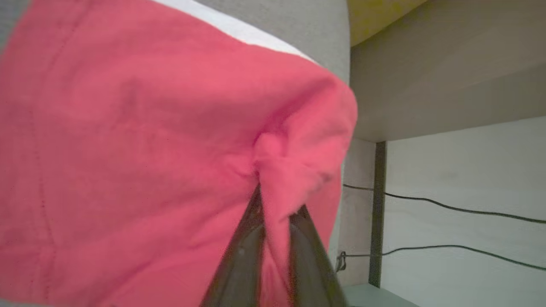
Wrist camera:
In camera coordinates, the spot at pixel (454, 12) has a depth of 34.8 centimeters.
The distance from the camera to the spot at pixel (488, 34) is 31.2 centimeters.
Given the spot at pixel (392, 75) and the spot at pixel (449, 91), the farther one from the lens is the spot at pixel (392, 75).
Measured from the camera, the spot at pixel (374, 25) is 41.2 centimeters away.
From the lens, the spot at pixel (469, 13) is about 33.1 centimeters away.
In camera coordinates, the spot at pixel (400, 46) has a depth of 43.8 centimeters.
